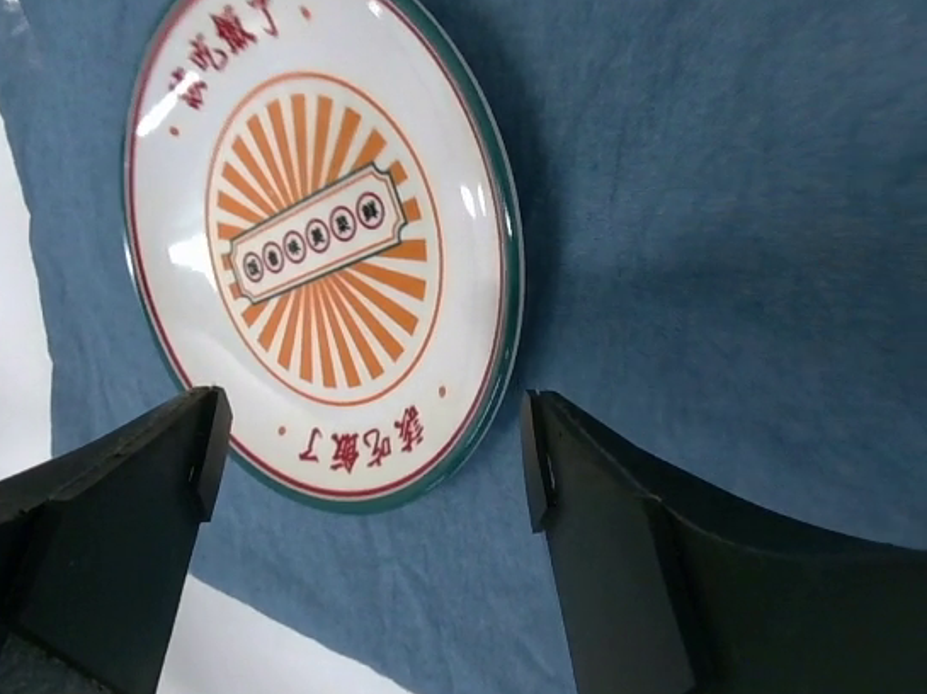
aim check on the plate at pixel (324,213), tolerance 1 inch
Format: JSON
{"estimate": false}

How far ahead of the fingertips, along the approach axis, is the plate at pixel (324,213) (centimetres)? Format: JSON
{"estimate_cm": 10.6}

